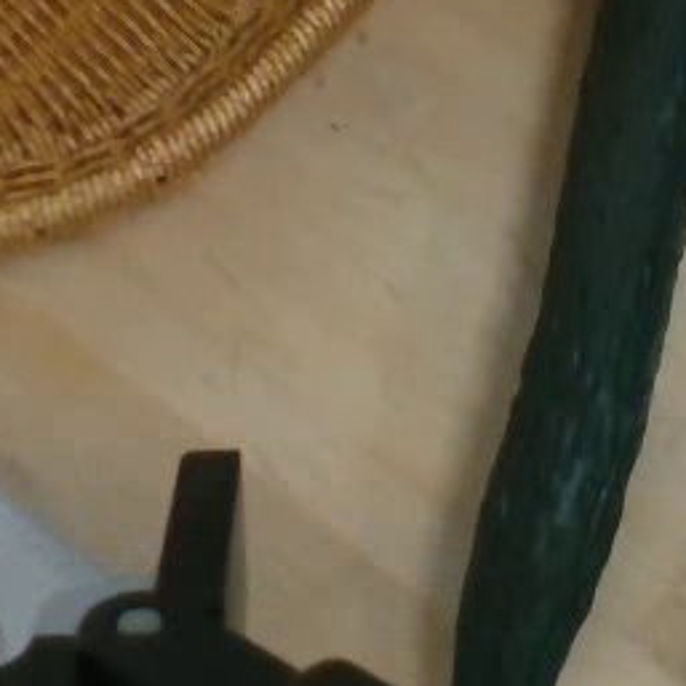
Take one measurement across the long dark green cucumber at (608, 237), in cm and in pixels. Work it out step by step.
True size ≈ 3.4 cm
Edge pixels: (555, 227), (683, 253)
Apparent size = √((683 - 555)² + (253 - 227)²) = 131 px
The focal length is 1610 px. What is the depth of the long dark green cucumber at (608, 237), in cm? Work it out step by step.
Depth = focal length · true size / apparent size = 1610 · 3.4 / 131 = 41.8 cm
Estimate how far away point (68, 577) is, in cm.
45.4
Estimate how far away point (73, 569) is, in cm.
45.5
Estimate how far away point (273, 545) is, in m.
0.441
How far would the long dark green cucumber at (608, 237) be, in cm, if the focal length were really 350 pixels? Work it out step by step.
Depth = focal length · true size / apparent size = 350 · 3.4 / 131 = 9.1 cm
